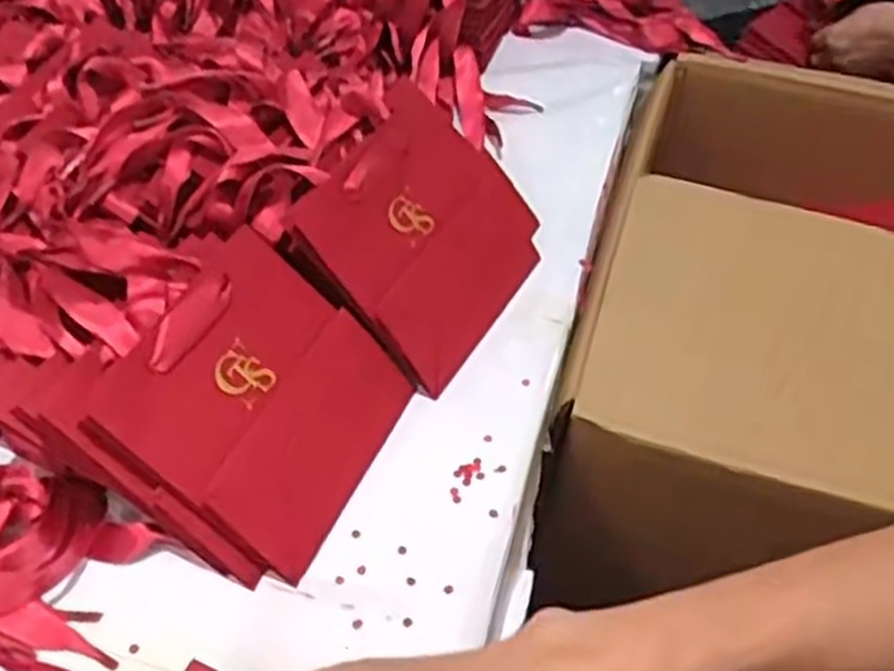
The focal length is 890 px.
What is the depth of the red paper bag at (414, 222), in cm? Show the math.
Endpoints: (343, 162), (501, 315)
True size ≈ 13.7 cm
Size in the image = √((501 - 343)² + (315 - 162)²) = 220 px
Distance = focal length · true size / size in the image = 890 · 13.7 / 220 = 55.4 cm
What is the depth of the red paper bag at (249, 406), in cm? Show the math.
Endpoints: (108, 371), (329, 533)
True size ≈ 14.5 cm
Size in the image = √((329 - 108)² + (533 - 371)²) = 274 px
Distance = focal length · true size / size in the image = 890 · 14.5 / 274 = 47.1 cm
